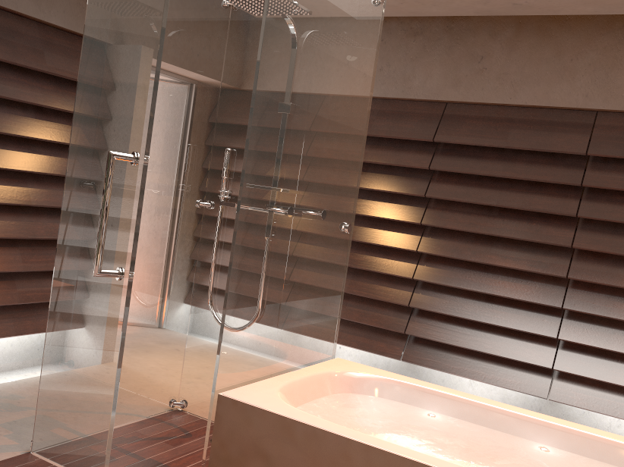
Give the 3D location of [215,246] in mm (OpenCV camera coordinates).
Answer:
(-499, 64, 3478)

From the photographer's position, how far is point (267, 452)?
2274 millimetres

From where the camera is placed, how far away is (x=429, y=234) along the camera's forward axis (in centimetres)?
460

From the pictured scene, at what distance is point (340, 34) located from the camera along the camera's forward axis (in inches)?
109

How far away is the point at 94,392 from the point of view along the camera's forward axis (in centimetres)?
226

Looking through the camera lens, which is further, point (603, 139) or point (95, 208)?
point (603, 139)

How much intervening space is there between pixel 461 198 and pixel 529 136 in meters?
0.57

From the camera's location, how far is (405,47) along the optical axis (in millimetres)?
4721

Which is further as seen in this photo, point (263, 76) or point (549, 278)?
point (549, 278)

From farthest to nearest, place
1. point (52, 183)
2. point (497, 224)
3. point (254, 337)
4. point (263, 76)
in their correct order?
point (497, 224) > point (52, 183) > point (254, 337) > point (263, 76)

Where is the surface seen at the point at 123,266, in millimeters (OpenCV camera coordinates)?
(-596, 104, 2135)

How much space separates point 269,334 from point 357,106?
42.8 inches

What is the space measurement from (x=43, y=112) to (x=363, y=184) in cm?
214

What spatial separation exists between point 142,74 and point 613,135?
302cm

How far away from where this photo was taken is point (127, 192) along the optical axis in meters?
2.16

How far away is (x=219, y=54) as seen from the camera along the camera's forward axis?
3478 millimetres

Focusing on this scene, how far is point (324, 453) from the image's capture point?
2.16 meters

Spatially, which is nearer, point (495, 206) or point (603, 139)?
point (603, 139)

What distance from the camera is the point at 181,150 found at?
132 inches

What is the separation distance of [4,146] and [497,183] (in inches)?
117

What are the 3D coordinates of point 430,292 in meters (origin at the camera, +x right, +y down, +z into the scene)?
(0.81, 0.40, 4.58)

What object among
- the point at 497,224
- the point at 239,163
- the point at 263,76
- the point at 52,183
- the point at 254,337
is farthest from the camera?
the point at 497,224

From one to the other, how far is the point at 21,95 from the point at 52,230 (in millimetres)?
807
